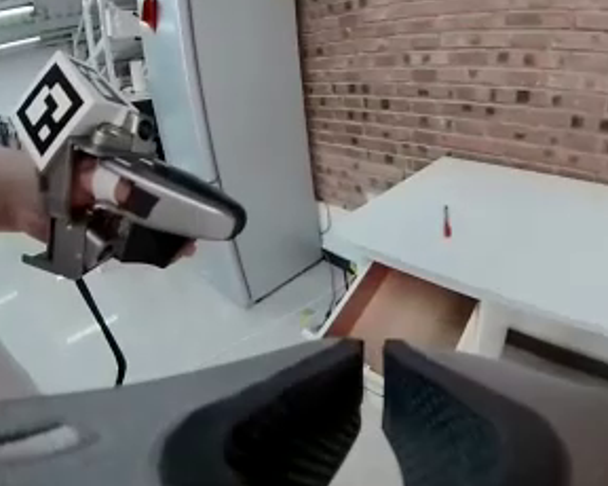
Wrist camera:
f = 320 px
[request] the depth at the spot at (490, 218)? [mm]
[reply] About 652 mm.
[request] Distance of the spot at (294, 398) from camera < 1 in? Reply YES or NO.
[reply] NO
